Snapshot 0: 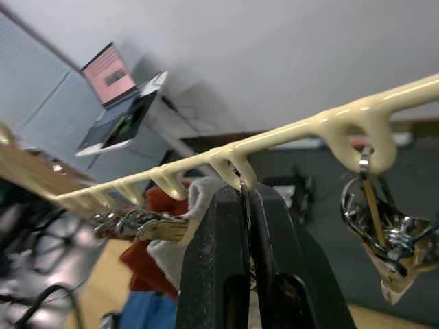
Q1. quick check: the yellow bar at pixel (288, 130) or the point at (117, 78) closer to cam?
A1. yellow bar at pixel (288, 130)

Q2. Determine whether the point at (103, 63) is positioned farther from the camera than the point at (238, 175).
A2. yes

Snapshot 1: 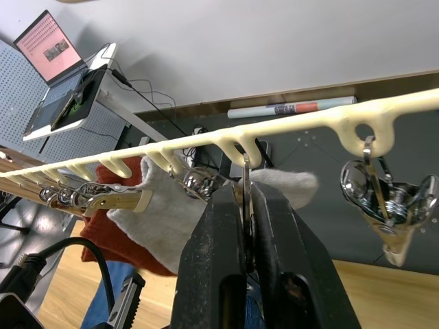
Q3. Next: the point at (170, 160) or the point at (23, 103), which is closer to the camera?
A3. point at (170, 160)

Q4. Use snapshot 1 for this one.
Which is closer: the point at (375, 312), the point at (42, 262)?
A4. point at (42, 262)

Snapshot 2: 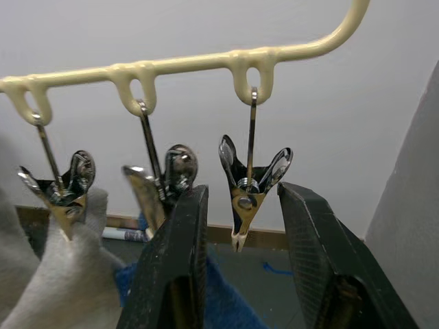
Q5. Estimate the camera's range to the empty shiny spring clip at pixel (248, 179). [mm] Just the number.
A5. 113

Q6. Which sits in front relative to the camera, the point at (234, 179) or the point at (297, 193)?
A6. point at (297, 193)

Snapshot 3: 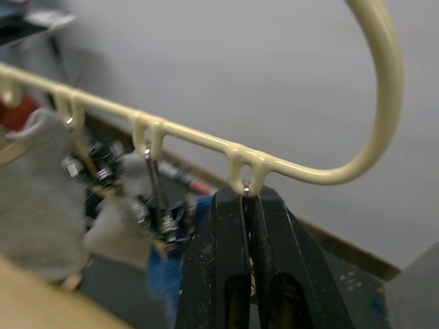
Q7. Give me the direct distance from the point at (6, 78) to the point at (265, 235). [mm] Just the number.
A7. 139

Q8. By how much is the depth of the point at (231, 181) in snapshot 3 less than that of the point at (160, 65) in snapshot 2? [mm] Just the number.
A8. 27

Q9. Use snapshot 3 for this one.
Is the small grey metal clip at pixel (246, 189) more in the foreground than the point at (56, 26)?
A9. yes

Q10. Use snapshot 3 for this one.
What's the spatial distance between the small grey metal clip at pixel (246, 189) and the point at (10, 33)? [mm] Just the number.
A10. 1099

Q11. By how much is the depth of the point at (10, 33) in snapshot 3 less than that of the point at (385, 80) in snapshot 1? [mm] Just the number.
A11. 138

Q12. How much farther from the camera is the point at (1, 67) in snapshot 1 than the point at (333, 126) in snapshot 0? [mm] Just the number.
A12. 1249

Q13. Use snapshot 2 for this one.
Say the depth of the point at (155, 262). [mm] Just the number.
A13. 64

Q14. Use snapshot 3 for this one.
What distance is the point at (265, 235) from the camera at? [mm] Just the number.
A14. 69

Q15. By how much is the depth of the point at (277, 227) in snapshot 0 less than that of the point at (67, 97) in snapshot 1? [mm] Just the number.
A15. 1000

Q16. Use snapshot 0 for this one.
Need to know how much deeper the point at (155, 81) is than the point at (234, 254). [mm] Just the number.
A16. 1089

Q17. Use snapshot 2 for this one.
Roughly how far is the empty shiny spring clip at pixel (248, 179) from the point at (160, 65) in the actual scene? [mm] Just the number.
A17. 63

